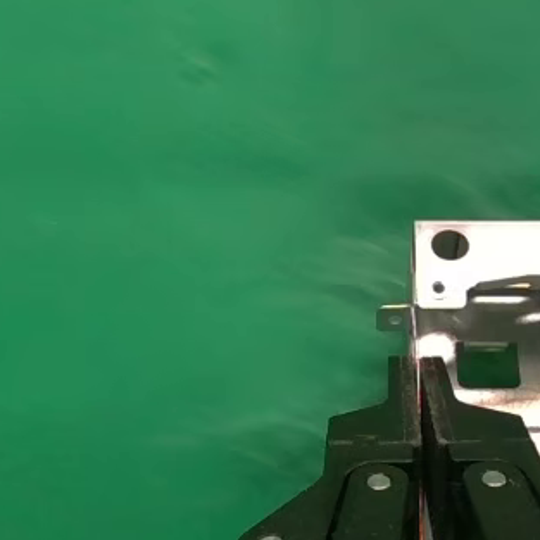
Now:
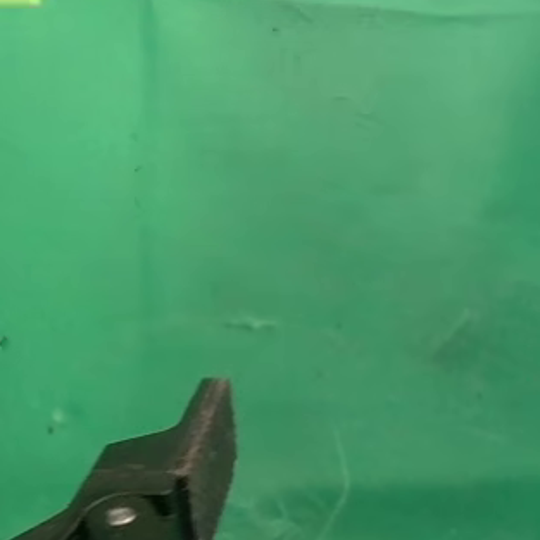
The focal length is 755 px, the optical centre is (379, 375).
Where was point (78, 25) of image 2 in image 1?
out of view
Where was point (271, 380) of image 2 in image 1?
[485, 27]
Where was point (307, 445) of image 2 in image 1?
[537, 117]
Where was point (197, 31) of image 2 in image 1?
out of view
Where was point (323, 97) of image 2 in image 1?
out of view
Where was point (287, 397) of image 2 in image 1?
[507, 51]
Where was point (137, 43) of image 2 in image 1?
out of view
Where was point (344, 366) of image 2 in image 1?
out of view
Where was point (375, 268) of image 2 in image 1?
out of view
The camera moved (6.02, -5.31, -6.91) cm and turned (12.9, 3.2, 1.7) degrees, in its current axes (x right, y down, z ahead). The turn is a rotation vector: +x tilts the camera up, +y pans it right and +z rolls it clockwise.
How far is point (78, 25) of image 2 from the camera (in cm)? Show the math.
Match in image 1: out of view, so can't triangulate
Depth ≈ 36.5 cm
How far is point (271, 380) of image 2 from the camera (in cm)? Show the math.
Match in image 1: (485, 27)
Lens distortion: small
With the camera's turn undone = (485, 27) rotated by (-12.9, -3.2, -1.7) degrees = (429, 216)
Parallax in y = 216 − 380 = -164 px
Pixels from centre = 216 − 375 = -159 px
Depth = (focal length × move down − pixels from centre × move ahead) / parallax = (755 × (-5.31) − (-159) × (-6.91)) / (-164) = (-4009.05 − 1098.69) / (-164) = -5107.74 / (-164) = 31.1 cm
